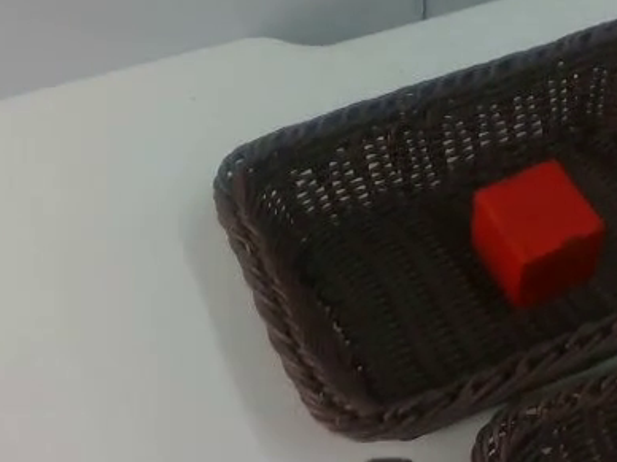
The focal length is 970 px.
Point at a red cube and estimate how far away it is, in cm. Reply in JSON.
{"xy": [536, 231], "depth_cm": 48.6}
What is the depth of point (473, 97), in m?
0.554
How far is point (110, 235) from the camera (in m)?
0.574
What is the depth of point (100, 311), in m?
0.541
